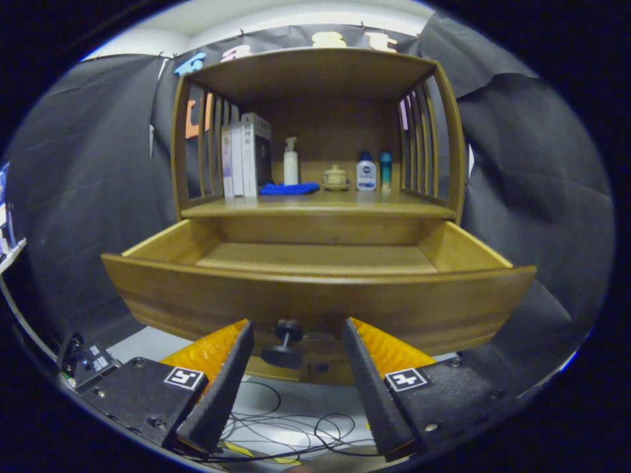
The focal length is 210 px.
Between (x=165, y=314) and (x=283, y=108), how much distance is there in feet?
2.397

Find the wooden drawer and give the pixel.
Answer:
(318, 290)

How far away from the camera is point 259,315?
0.159 metres

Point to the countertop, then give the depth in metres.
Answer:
[318, 207], 0.348 metres

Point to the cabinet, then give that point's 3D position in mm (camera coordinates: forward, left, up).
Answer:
(317,132), at (608, -10, 387)

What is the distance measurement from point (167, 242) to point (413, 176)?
0.602 m

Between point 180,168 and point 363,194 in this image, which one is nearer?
point 180,168

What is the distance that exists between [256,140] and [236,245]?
1.071 feet

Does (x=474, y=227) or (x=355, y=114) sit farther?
(x=474, y=227)

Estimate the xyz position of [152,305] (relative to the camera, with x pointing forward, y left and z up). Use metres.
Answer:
(0.180, 0.192, -0.094)

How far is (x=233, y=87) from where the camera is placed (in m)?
0.403

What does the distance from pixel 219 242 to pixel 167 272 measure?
34.7cm

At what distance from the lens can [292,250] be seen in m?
0.450

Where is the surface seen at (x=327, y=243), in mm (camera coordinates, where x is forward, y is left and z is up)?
(478, -26, -18)

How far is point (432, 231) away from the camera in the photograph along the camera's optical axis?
37.5cm

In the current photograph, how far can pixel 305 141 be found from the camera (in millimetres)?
620

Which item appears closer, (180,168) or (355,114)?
(180,168)

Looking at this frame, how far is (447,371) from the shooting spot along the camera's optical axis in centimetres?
5.9

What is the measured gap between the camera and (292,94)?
0.514m

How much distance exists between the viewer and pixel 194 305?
0.545 feet
